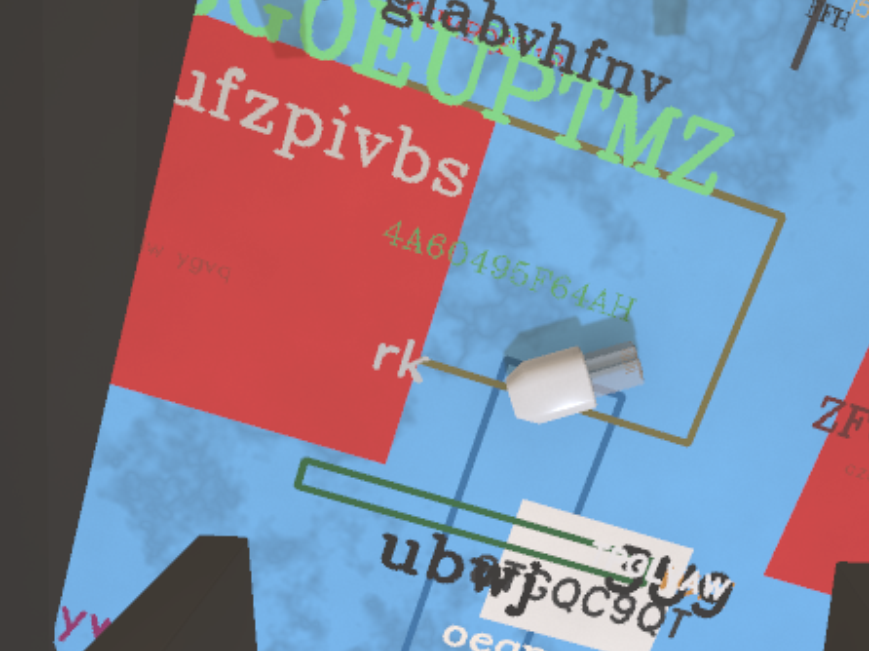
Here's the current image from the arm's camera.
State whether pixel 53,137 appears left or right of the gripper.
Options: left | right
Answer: left
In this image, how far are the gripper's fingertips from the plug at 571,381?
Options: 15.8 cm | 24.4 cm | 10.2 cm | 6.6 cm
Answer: 10.2 cm
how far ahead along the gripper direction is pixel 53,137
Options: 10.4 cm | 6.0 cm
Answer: 10.4 cm
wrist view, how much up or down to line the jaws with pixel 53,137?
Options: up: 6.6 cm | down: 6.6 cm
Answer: up: 6.6 cm
